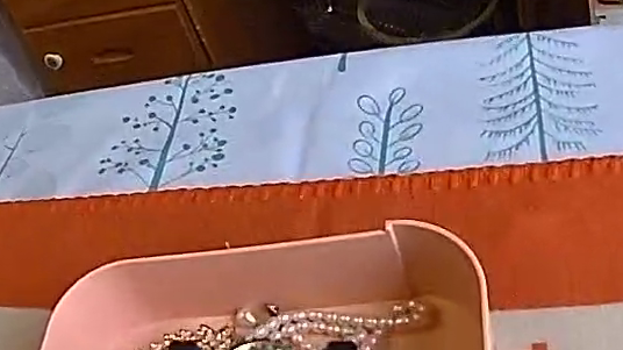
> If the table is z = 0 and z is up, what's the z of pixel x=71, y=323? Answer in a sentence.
Pixel x=71, y=323 is 0.036 meters above the table.
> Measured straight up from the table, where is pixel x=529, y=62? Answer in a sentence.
Pixel x=529, y=62 is 0.000 meters above the table.
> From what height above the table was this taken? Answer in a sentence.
The camera is 0.254 meters above the table.
